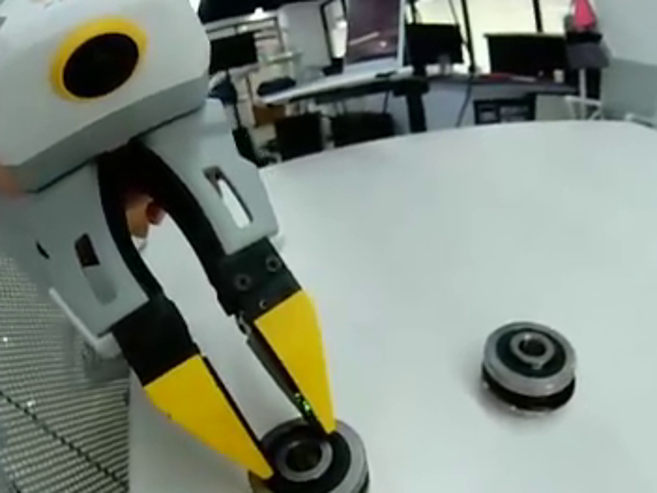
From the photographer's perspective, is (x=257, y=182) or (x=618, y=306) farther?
(x=618, y=306)

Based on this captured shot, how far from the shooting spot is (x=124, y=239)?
0.120 metres

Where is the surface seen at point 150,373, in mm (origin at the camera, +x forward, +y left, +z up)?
(107, 54, -37)

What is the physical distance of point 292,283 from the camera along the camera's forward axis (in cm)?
13.0

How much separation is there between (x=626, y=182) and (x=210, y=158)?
1.546 feet

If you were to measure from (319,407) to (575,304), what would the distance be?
0.167m

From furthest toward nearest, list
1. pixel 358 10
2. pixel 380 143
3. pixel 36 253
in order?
pixel 358 10, pixel 380 143, pixel 36 253

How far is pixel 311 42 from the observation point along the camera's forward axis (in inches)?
173.30

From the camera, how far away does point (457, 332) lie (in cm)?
19.4

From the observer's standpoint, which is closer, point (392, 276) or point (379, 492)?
point (379, 492)

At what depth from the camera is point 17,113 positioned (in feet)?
0.228

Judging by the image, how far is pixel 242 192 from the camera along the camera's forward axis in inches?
5.24

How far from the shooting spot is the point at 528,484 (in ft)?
0.364

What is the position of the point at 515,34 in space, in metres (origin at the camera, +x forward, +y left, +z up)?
(2.647, -1.474, 1.800)

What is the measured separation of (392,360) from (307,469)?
0.080 metres

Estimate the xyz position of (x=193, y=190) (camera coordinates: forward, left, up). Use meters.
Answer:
(0.125, 0.044, 0.020)

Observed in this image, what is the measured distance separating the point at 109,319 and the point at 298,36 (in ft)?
16.377

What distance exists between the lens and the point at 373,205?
1.218 ft

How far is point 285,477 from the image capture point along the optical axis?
0.112 meters

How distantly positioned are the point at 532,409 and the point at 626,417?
0.158 ft

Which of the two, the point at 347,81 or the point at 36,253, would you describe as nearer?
the point at 36,253

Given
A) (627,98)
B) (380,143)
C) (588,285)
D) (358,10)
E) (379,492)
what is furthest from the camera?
(627,98)

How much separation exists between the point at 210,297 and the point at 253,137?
3.534m
